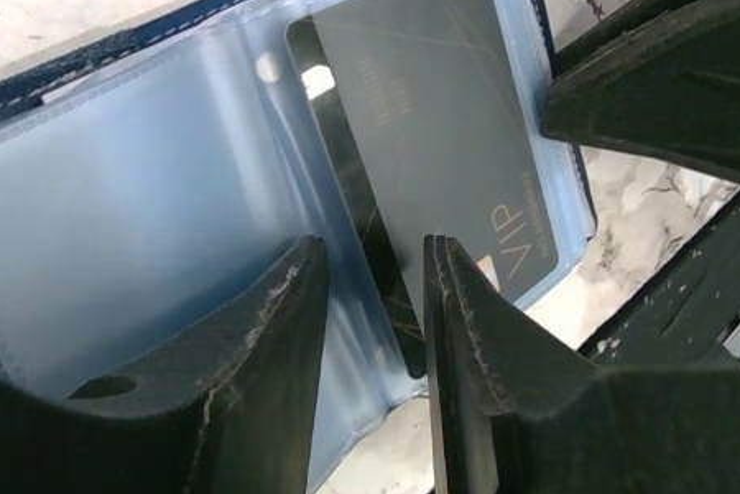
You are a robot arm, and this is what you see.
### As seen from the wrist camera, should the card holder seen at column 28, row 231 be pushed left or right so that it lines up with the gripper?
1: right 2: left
1

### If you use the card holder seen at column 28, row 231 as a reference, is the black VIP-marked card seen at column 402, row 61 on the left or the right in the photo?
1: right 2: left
1

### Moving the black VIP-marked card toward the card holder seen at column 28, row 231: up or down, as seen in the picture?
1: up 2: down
2

